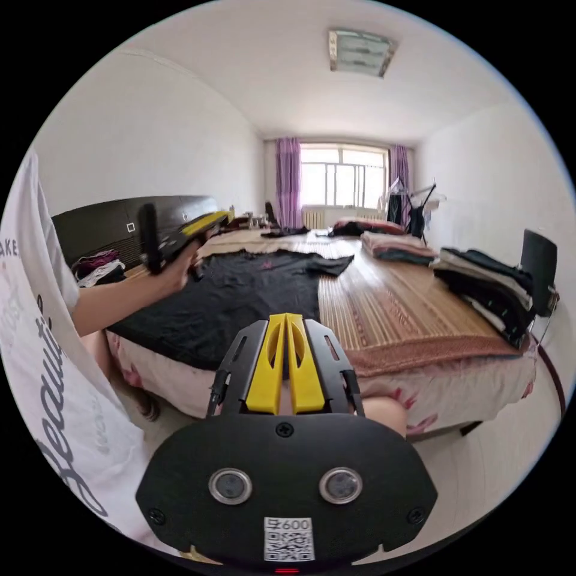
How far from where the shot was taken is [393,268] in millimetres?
739

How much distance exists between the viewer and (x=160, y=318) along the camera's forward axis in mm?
471

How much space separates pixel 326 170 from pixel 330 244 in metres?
4.65

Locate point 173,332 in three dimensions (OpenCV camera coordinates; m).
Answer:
(-0.327, 0.107, 0.419)

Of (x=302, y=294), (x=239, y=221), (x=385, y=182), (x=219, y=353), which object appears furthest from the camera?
(x=385, y=182)

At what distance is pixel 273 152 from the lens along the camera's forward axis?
4.15 m

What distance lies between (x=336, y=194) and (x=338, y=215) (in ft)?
2.24

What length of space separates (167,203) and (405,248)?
7.971 ft

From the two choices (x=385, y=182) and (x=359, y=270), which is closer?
(x=359, y=270)

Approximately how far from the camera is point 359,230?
1454mm

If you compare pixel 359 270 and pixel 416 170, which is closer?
pixel 359 270

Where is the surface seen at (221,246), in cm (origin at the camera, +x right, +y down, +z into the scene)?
(-57.8, -42.2, 139.9)

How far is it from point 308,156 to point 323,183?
3.370 feet

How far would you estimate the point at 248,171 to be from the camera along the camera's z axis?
3.52 metres

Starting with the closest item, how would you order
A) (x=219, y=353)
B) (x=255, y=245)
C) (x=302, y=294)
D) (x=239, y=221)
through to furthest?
(x=219, y=353), (x=302, y=294), (x=255, y=245), (x=239, y=221)

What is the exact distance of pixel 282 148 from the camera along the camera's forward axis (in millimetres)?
4033

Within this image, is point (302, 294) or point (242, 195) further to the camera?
point (242, 195)

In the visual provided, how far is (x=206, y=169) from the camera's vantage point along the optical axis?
2149mm

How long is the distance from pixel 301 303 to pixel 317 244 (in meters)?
0.90

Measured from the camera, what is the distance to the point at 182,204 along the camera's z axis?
1.82 metres

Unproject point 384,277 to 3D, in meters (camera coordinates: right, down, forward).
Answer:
(0.398, -0.071, 0.631)

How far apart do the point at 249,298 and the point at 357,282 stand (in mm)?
414

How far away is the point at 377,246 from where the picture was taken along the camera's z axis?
891 mm
